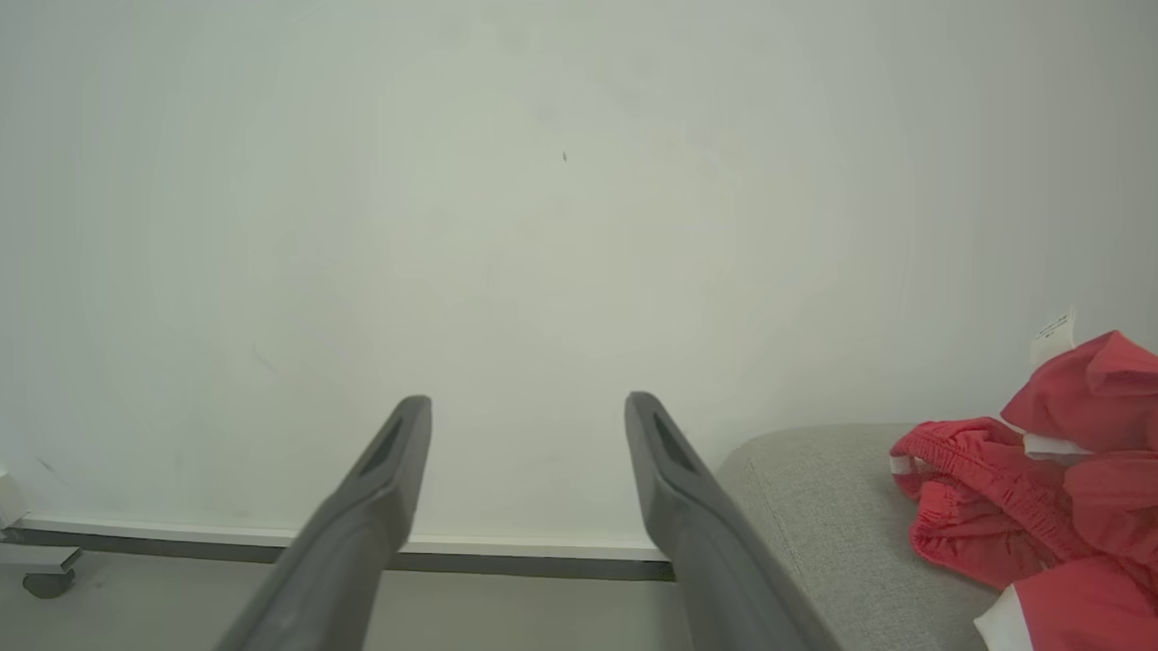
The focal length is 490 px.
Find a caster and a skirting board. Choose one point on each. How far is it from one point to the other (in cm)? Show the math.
Caster: pixel (46, 584), depth ≈ 71.0 cm
Skirting board: pixel (520, 546), depth ≈ 71.8 cm
Difference in the image plane ≈ 72.7 cm
Depth difference = 71.8 - 71.0 = 0.8 cm
Total distance = sqrt(difference in the image plane^2 + depth difference^2) = sqrt(72.7^2 + 0.8^2) = 72.7 cm
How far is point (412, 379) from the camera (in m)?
0.62
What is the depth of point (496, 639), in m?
0.65
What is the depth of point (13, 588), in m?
0.74
